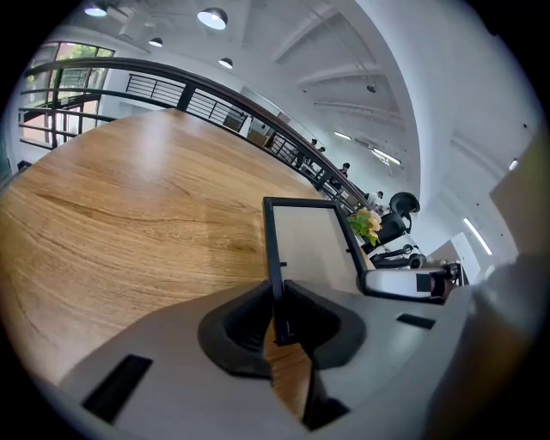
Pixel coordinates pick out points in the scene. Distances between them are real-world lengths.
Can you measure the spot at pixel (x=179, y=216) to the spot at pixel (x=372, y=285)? 22.5 cm
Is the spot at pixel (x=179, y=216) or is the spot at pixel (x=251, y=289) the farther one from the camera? the spot at pixel (x=179, y=216)
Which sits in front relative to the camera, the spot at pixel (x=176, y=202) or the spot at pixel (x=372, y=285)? the spot at pixel (x=372, y=285)
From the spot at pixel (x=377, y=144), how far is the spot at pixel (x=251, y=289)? 599.2 cm
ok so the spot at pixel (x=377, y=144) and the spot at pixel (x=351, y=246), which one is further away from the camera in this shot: the spot at pixel (x=377, y=144)
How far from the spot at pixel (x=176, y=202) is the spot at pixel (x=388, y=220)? 82.5 cm
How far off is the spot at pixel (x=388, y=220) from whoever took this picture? 55.2 cm
